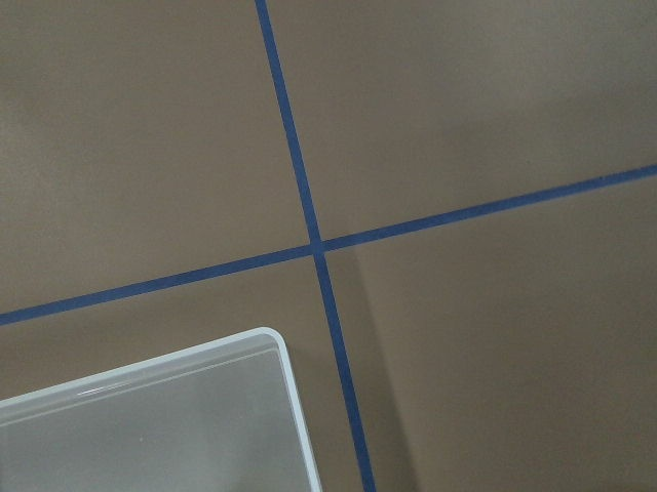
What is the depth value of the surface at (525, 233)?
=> The surface at (525, 233) appears at a camera distance of 16.7 inches.
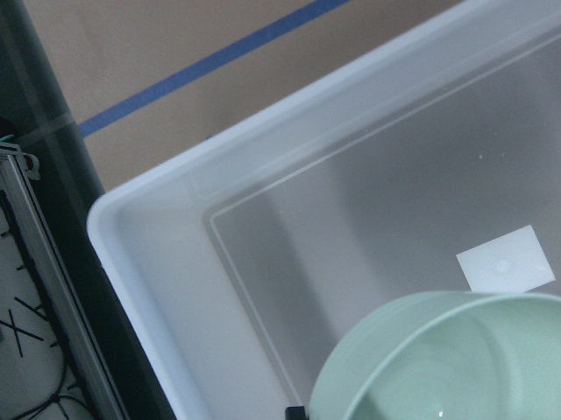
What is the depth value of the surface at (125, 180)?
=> The surface at (125, 180) appears at a camera distance of 10.4 inches.
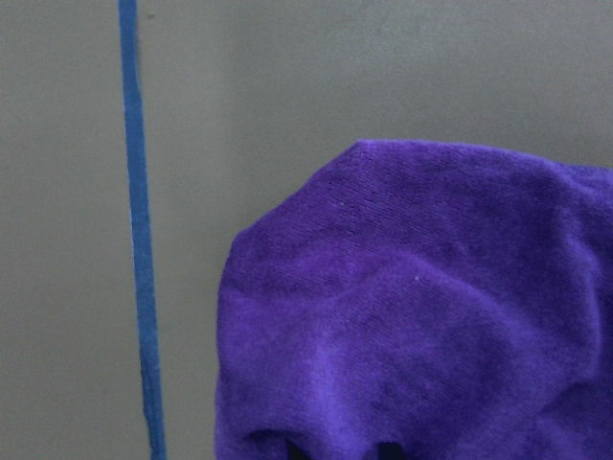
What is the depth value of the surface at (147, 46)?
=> The surface at (147, 46) appears at a camera distance of 8.2 inches.
